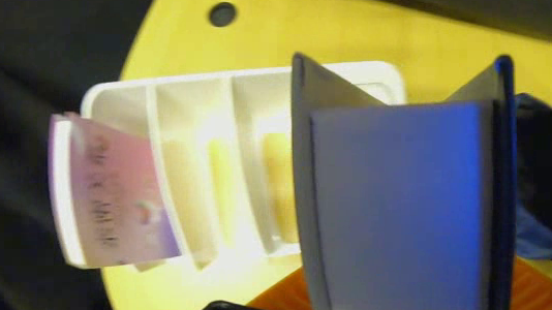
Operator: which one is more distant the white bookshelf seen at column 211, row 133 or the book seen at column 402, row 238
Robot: the white bookshelf
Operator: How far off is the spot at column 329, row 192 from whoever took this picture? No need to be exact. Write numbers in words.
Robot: seven centimetres
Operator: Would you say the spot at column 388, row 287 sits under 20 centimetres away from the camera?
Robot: yes
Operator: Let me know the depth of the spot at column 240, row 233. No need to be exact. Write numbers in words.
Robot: forty-nine centimetres
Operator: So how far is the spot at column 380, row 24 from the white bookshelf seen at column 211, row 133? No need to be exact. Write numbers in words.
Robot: thirty-six centimetres
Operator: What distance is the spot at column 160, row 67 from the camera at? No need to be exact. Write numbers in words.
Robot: fifty-one centimetres
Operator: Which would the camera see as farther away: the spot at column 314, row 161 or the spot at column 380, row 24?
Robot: the spot at column 380, row 24
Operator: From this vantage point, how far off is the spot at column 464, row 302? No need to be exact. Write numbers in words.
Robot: six centimetres
